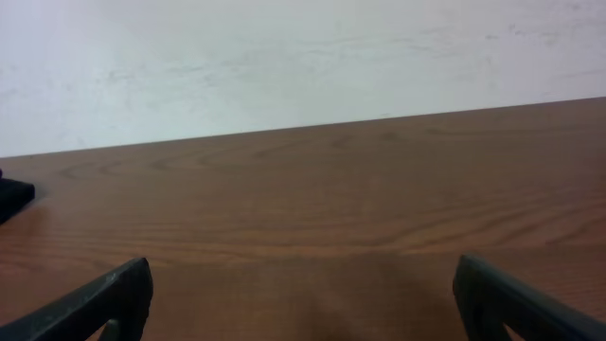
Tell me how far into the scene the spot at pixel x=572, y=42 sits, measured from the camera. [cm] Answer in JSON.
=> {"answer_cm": 47.7}
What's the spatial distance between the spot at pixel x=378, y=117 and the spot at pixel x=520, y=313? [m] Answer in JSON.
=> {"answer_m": 0.528}
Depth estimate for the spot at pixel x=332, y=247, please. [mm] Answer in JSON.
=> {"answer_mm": 333}
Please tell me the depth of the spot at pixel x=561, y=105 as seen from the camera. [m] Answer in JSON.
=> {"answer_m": 0.553}
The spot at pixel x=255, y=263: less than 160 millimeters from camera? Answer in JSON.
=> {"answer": false}
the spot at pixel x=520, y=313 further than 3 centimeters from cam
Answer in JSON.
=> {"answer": true}
